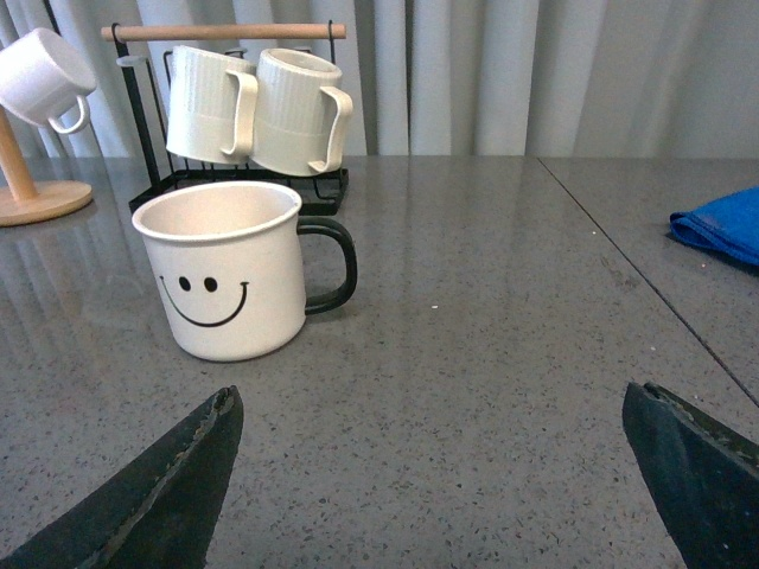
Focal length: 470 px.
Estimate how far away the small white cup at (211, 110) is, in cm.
42.2
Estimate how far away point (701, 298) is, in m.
0.345
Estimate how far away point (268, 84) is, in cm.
41.5
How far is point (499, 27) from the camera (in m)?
0.630
